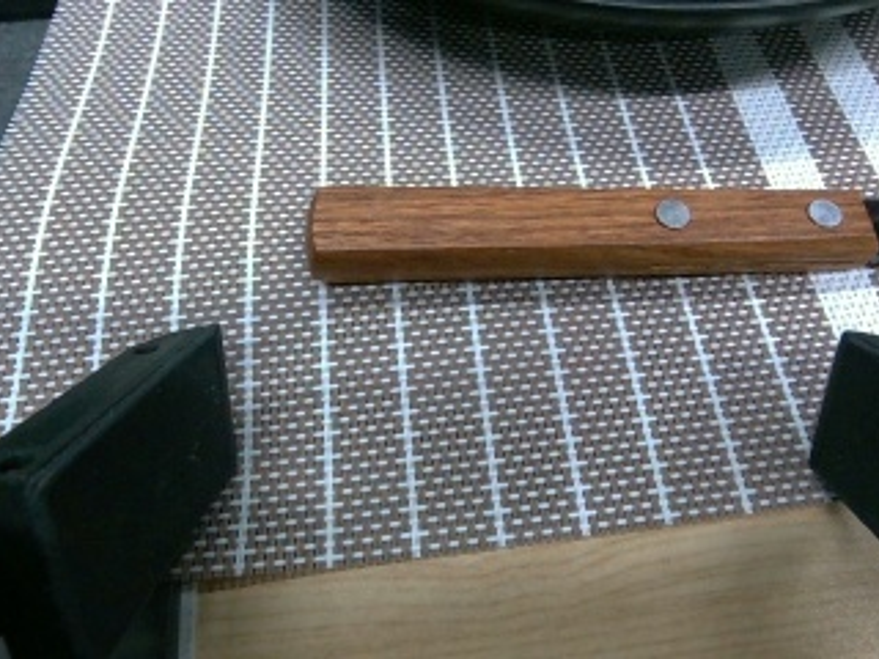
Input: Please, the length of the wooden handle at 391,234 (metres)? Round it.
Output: 0.10
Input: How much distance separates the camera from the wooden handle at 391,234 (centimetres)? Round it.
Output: 10
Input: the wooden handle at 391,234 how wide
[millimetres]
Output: 15
